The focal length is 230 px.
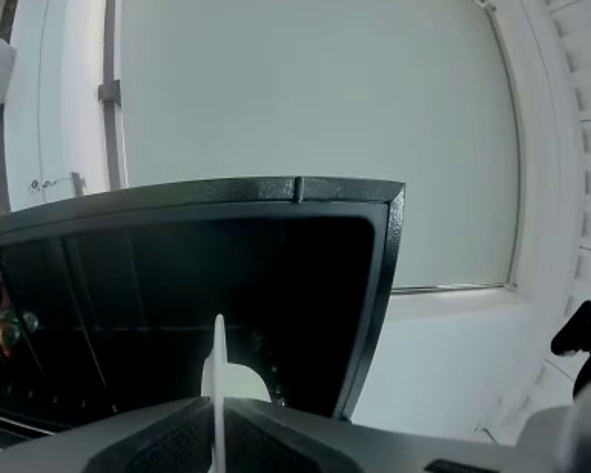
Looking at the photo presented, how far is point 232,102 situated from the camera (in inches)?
30.92

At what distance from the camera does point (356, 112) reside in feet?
2.919

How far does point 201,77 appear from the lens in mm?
749

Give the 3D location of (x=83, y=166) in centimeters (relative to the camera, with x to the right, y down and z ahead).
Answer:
(-66.5, -27.6, 56.5)

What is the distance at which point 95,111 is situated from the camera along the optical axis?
2.071ft

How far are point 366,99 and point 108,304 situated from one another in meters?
1.091

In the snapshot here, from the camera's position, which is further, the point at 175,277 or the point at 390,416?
the point at 390,416

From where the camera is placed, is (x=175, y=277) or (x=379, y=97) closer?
(x=175, y=277)

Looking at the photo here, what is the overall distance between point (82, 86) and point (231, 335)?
3.100 feet

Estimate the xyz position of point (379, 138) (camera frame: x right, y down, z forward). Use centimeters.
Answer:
(33.3, -37.5, 92.1)

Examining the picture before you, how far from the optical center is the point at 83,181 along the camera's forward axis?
56.3 cm

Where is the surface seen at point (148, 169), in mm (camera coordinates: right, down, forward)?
(-519, -272, 745)

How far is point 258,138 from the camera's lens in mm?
823

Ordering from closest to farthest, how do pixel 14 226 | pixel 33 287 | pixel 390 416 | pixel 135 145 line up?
pixel 14 226 → pixel 33 287 → pixel 135 145 → pixel 390 416

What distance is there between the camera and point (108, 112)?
685 millimetres

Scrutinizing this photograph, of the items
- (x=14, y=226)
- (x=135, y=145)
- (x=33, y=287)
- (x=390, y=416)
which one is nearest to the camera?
(x=14, y=226)

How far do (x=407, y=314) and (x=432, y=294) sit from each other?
30.5cm

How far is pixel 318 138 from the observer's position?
868 millimetres

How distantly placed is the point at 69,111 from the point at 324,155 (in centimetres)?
86.9

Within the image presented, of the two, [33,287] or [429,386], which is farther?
[429,386]

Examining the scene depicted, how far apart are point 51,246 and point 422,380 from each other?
1335 millimetres

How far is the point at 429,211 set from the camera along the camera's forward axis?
1.006 metres

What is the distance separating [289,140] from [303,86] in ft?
0.698
